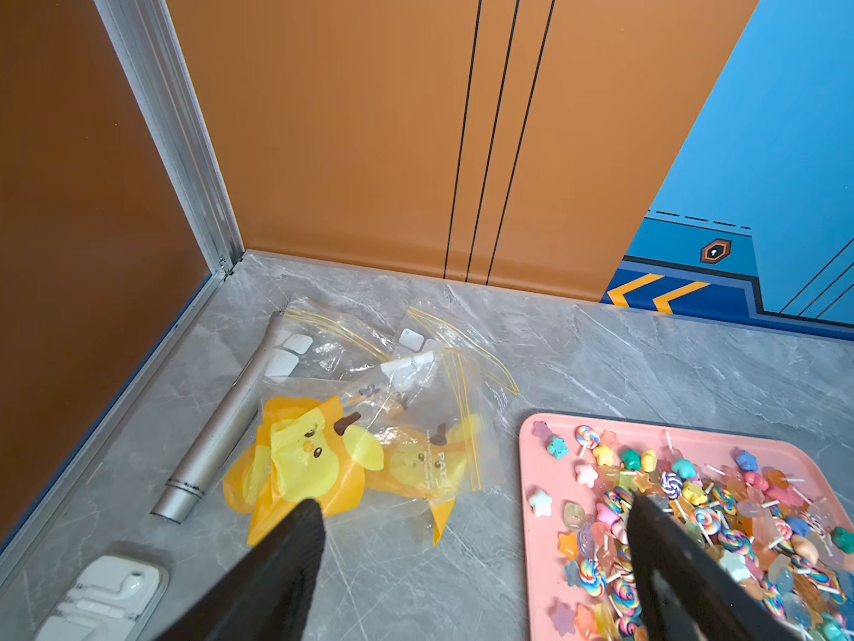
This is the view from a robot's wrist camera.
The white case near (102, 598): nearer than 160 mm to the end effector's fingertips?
No.
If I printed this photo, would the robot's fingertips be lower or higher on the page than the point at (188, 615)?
Higher.
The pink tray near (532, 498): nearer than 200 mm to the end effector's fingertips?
No.
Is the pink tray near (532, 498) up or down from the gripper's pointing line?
Down.
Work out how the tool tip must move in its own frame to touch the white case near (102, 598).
Left: 273 mm, down: 207 mm and forward: 86 mm.
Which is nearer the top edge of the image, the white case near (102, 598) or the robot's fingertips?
The robot's fingertips.
